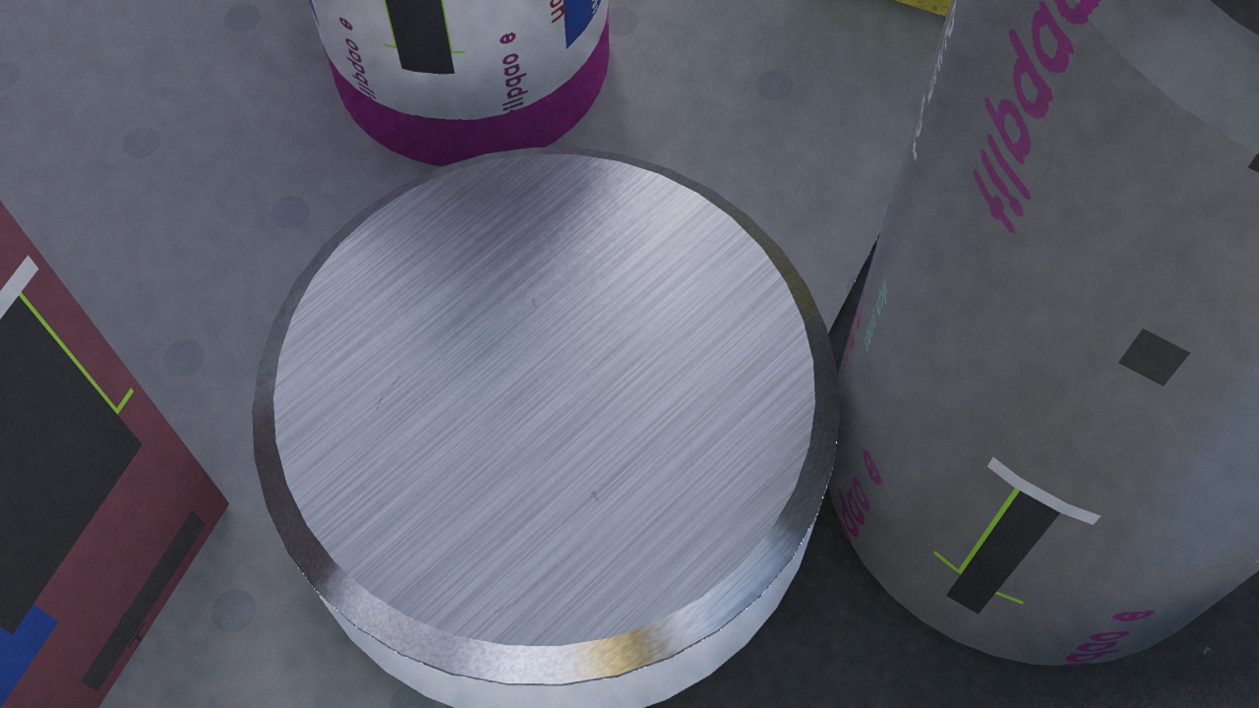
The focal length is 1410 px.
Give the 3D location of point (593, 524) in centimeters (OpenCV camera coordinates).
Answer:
(-0.5, 2.3, 19.1)

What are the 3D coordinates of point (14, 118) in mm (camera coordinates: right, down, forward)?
(-115, -44, 263)

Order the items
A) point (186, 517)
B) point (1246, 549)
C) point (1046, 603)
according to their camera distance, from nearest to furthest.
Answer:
point (1246, 549), point (1046, 603), point (186, 517)

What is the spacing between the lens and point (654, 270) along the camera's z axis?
208 mm

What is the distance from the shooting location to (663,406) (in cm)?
19.8

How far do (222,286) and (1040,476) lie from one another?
0.150 metres

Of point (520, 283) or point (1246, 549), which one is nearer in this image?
point (1246, 549)

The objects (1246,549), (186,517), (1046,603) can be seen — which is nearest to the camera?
(1246,549)

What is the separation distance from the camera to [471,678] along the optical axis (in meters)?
0.187

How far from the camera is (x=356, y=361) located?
20.2 cm

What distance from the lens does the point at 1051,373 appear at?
0.141m

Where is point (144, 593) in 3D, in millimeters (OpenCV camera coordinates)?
(-73, 36, 213)

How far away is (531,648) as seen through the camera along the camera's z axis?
0.603 feet

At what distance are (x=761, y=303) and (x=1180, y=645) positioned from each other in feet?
0.285

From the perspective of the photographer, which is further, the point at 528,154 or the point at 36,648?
the point at 528,154

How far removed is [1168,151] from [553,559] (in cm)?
10.5

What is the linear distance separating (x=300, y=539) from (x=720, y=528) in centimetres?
5.7

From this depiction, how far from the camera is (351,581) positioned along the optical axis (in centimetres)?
18.8

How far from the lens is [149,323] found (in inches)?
9.61

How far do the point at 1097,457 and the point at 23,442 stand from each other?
0.123m

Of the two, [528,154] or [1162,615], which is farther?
[528,154]

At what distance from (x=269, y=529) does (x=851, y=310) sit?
0.105 metres

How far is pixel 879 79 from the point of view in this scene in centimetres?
26.6
